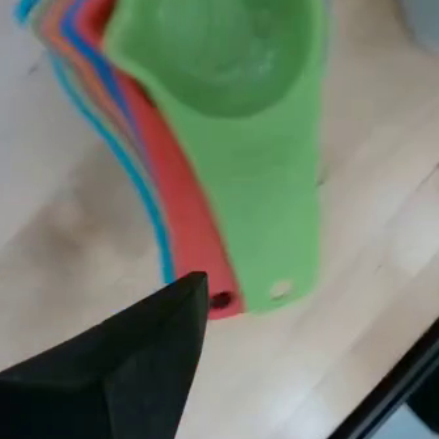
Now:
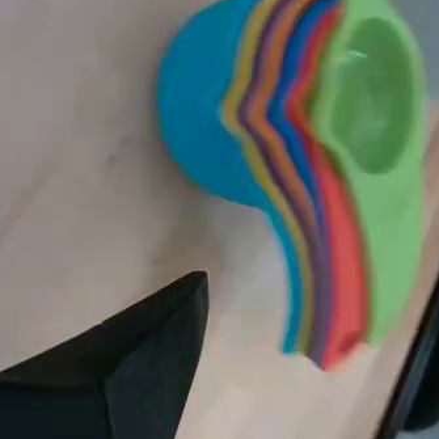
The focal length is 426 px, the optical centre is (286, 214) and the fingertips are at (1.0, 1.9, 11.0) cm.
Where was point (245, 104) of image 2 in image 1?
[44, 16]
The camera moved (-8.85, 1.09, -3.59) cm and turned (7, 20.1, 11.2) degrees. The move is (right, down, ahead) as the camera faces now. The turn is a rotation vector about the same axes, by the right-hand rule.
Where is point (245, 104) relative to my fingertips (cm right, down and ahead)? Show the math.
Match in image 1: (44, 16)
Lens distortion: small
With the camera's turn undone = (44, 16) rotated by (-7, -20.1, -11.2) degrees = (-239, 101)
Disparity in x = -239 - 245 = -484 px
Pixels from centre = -239 - 286 = -525 px
Depth = (focal length · move right - pixels from centre · move ahead) / disparity = (426 · (-8.85) - (-525) · (-3.59)) / (-484) = (-3770.1 - 1884.75) / (-484) = -5654.85 / (-484) = 11.7 cm
Right of the camera = (x - centre x) · depth / focal length = (245 - 286) · 11.7 / 426 = -1.1 cm
Down from the camera = (y - centre y) · depth / focal length = (104 - 214) · 11.7 / 426 = -3.0 cm
Offset = (right, down, depth) - fingertips = (-1.1, -3.0, 11.7) - (1.0, 1.9, 11.0) = (-2.1, -4.9, 0.7) cm
Would the fingertips close on that exact spot? no
